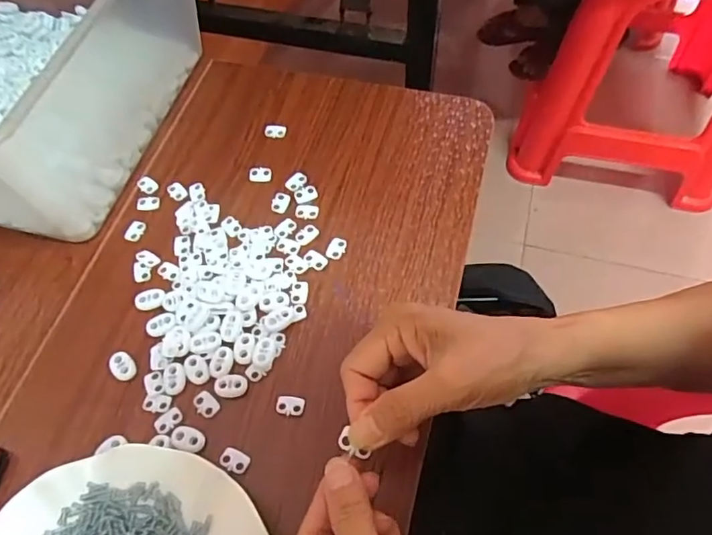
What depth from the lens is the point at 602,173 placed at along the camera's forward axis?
1.12 m

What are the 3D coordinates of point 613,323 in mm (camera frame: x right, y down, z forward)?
(151, 33, 317)

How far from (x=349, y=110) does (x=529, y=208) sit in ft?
2.15

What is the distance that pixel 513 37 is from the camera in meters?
1.11

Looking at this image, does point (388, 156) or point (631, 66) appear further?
point (631, 66)

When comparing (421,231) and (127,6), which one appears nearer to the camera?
(421,231)

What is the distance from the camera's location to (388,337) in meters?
0.30

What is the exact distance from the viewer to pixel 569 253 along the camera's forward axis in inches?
39.44

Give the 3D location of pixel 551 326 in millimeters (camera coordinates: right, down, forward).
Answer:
(111, 34, 306)

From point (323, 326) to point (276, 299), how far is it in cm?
4.1

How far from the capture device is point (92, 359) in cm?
39.8

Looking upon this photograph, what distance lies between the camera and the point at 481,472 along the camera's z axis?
399mm

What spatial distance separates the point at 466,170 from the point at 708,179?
761mm

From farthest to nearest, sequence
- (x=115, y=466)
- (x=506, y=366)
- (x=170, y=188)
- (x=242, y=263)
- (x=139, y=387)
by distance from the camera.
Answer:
(x=170, y=188) > (x=242, y=263) > (x=139, y=387) > (x=115, y=466) > (x=506, y=366)

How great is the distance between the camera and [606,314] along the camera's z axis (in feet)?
1.06

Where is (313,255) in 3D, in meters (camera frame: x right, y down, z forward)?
(-0.034, -0.009, 0.423)

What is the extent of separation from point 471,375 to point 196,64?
0.43 m

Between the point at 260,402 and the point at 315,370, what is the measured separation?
1.68 inches

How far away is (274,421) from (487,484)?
0.16 meters

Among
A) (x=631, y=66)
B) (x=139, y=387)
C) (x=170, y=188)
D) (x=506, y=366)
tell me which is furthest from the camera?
(x=631, y=66)

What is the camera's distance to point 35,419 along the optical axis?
38.2 centimetres

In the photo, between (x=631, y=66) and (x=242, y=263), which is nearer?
(x=242, y=263)

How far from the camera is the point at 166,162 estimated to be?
0.48 metres
